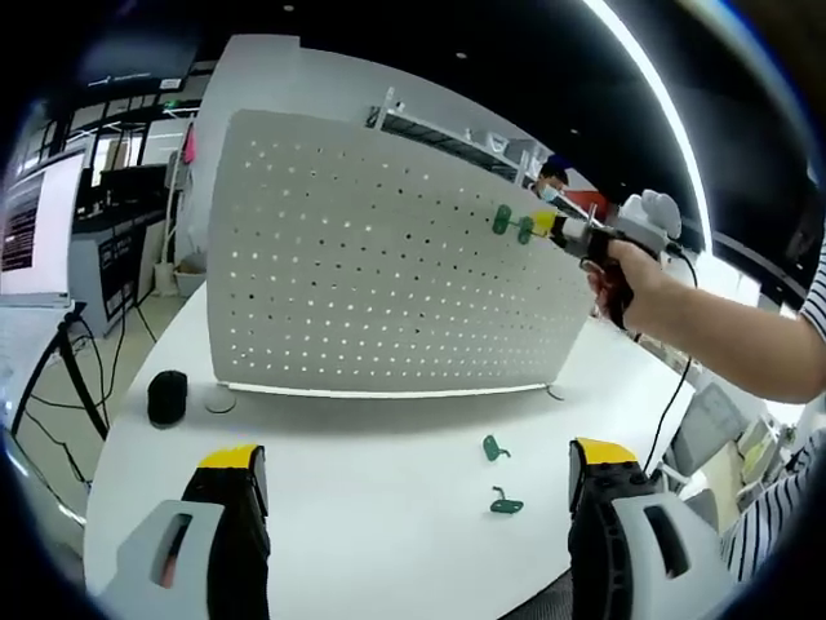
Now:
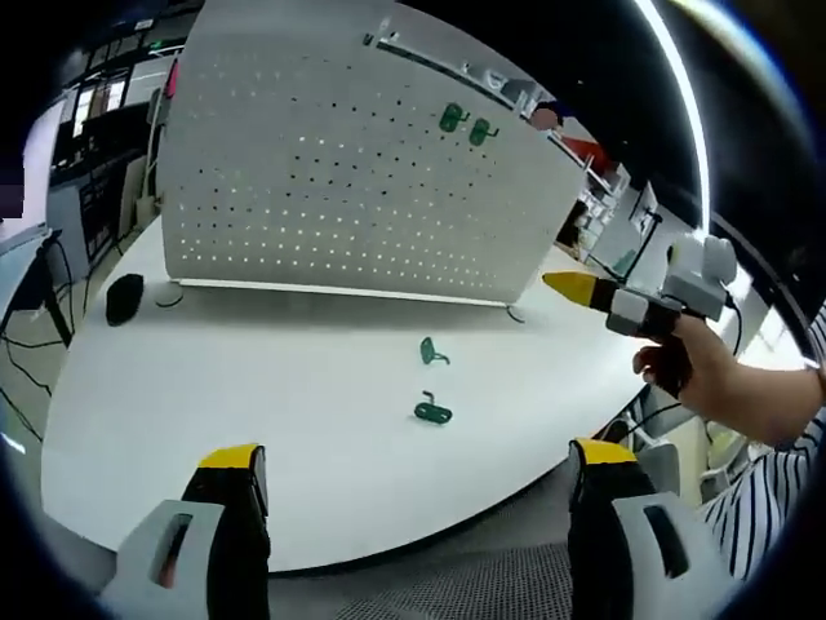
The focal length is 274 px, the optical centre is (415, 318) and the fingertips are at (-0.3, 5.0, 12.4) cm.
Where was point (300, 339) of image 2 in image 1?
[366, 450]
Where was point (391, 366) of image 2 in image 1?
[456, 467]
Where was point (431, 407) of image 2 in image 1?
[505, 502]
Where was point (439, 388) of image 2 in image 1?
[505, 481]
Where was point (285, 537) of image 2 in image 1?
out of view
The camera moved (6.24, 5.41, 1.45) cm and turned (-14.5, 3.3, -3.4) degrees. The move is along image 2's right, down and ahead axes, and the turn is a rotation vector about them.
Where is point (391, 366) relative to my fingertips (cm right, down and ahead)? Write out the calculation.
Same point in image 1: (456, 467)
Lens distortion: too large to triangulate
Depth ≈ 36.1 cm
Right of the camera = (x − centre x) × depth ÷ focal length = (391 − 415) × 36.1 ÷ 274 = -3.2 cm
Down from the camera = (y − centre y) × depth ÷ focal length = (366 − 318) × 36.1 ÷ 274 = 6.3 cm
Offset = (right, down, depth) − fingertips = (-3.2, 6.3, 36.1) − (-0.3, 5.0, 12.4) = (-2.9, 1.3, 23.7) cm
Would the fingertips close on that exact spot? no
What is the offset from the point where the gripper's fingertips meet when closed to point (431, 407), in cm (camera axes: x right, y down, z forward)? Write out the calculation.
Same point in image 1: (505, 502)
Lens distortion: too large to triangulate
Depth ≈ 30.3 cm
Right of the camera ≈ 1.9 cm
Down from the camera ≈ 10.2 cm
Offset = (right, down, depth) − fingertips = (1.9, 10.2, 30.3) − (-0.3, 5.0, 12.4) = (2.2, 5.2, 17.9) cm
Would the fingertips close on that exact spot? no
